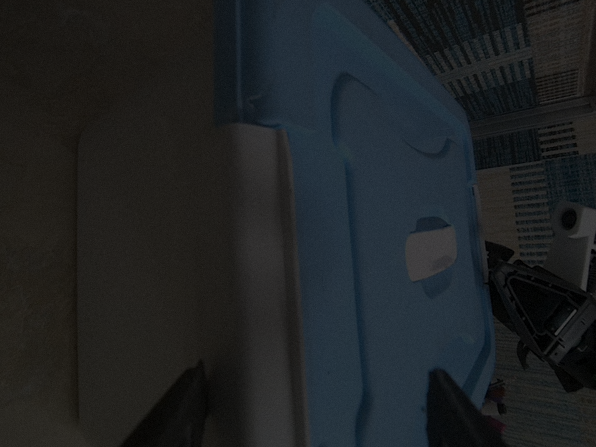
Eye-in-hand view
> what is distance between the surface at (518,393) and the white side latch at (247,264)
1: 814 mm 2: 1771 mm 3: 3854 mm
1
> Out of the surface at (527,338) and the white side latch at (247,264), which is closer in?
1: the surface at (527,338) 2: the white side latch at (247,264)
2
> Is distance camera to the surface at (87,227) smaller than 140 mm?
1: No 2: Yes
1
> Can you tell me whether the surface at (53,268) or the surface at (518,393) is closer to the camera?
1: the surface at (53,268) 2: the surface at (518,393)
1
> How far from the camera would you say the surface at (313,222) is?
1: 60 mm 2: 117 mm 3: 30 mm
2
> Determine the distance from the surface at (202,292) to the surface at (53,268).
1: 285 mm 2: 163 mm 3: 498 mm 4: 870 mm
2
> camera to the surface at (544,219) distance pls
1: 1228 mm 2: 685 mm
2
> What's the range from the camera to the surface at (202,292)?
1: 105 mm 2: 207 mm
1
